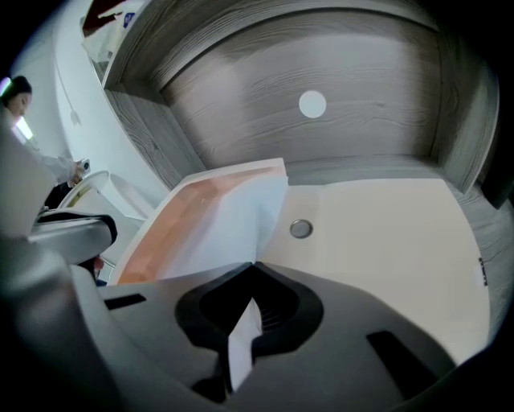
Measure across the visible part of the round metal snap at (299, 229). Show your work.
True size ≈ 2.9 cm
Edge pixels: (290, 234), (311, 224)
Apparent size = √((311 − 290)² + (234 − 224)²) = 23 px
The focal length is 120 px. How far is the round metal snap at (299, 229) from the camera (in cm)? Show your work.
Depth = focal length × true size / apparent size = 120 × 2.9 / 23 = 15.1 cm
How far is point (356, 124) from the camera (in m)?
0.163
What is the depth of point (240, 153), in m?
0.283
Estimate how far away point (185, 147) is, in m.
0.279
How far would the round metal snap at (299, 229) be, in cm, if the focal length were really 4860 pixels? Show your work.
Depth = focal length × true size / apparent size = 4860 × 2.9 / 23 = 612.8 cm
